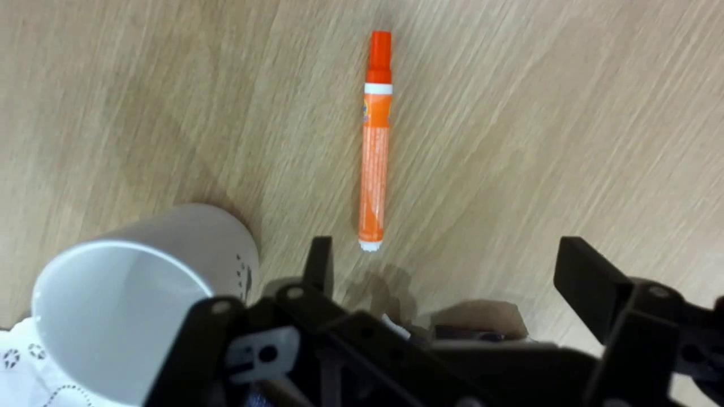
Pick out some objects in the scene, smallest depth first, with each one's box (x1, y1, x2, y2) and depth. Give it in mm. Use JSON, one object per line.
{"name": "white mug", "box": [32, 204, 258, 405], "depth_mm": 233}
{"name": "orange marker", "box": [359, 31, 393, 252], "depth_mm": 237}
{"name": "white patterned cloth", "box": [0, 318, 127, 407], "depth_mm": 311}

